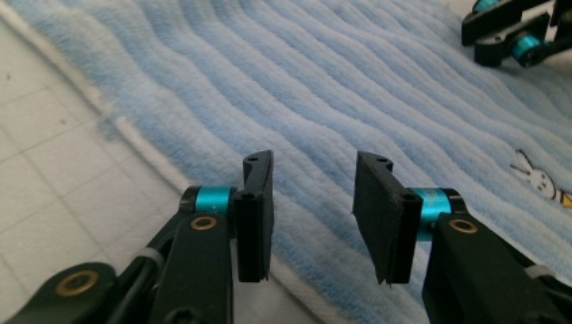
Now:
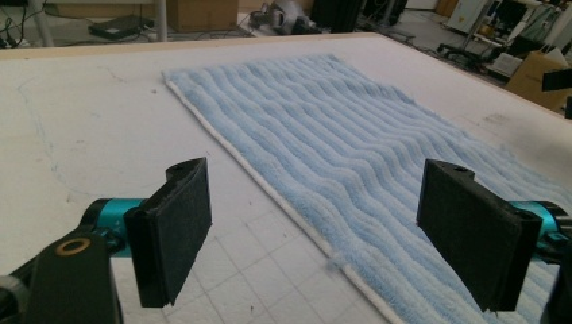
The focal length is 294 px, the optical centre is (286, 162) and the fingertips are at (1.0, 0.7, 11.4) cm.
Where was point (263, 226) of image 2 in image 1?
[25, 110]
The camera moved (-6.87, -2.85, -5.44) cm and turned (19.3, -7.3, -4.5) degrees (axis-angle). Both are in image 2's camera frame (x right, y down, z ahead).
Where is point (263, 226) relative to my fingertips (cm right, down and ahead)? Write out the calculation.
Same point in image 1: (25, 110)
Lens distortion: small
Without the rotation = (25, 110) rotated by (-19.3, 7.3, 4.5) degrees = (89, 193)
Disparity in x = 89 - 263 = -174 px
Pixels from centre = 89 - 286 = -197 px
Depth = (focal length * move right - pixels from centre * move ahead) / disparity = (294 * (-6.87) - (-197) * (-5.44)) / (-174) = (-2019.78 - 1071.68) / (-174) = -3091.46 / (-174) = 17.8 cm
Right of the camera = (x - centre x) * depth / focal length = (263 - 286) * 17.8 / 294 = -1.4 cm
Down from the camera = (y - centre y) * depth / focal length = (226 - 162) * 17.8 / 294 = 3.9 cm
Offset = (right, down, depth) - fingertips = (-1.4, 3.9, 17.8) - (1.0, 0.7, 11.4) = (-2.4, 3.2, 6.4) cm
Between the fingers? no
